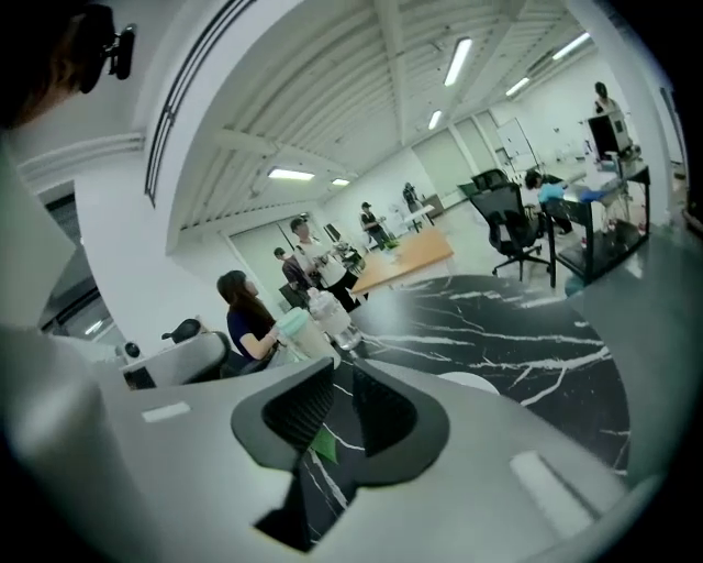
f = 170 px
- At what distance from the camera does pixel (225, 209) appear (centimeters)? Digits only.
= 270.5
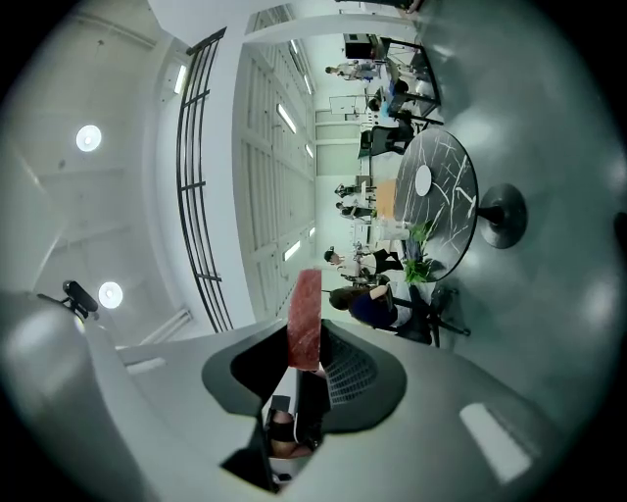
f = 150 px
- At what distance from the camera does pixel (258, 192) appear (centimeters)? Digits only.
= 261.3
